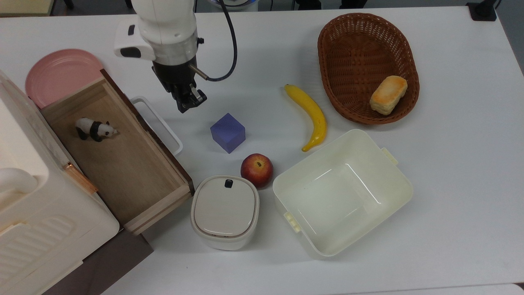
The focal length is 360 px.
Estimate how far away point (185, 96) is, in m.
0.716
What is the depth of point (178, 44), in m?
0.543
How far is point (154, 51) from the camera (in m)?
0.558
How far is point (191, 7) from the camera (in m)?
0.514
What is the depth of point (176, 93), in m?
0.685
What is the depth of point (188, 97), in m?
0.712
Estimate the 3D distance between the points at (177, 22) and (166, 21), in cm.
1.8
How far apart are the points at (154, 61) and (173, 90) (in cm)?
10.3
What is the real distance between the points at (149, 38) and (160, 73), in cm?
8.6
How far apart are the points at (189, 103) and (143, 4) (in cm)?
23.0
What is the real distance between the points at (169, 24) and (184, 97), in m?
0.220
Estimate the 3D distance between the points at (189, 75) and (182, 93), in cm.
5.8
